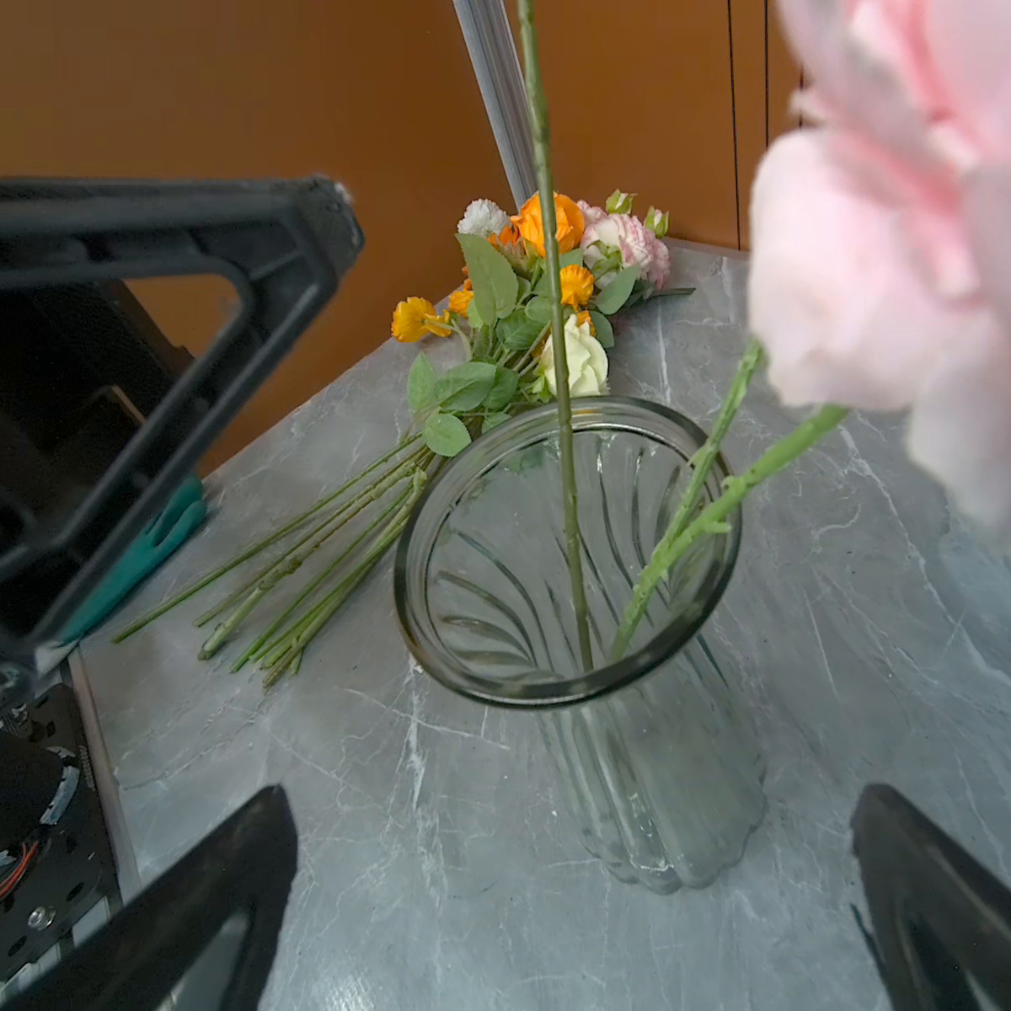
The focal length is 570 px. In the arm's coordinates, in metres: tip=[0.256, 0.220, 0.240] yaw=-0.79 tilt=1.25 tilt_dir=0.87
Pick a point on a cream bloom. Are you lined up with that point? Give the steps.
Cream bloom: at (584, 352)
Spot straight below the gripper: (707, 987)
Offset right in the image ≈ -0.041 m
Offset up in the image ≈ 0.399 m
Image right, in the arm's axes = (cos(yaw), sin(yaw)) = (cos(-0.79), sin(-0.79)) = (0.704, -0.710)
Image up, in the arm's axes = (-sin(yaw), cos(yaw)) = (0.710, 0.704)
Move = offset right * image right + offset up * image up = -0.041 * (0.704, -0.710) + 0.399 * (0.710, 0.704) = (0.254, 0.310) m
Goal = tip + move = (0.256, 0.220) + (0.254, 0.310) = (0.510, 0.530) m
Length of the move = sqrt(0.254^2 + 0.310^2) = 0.401 m
Lined up (within 0.02 m)? 0.401 >= 0.02, so no
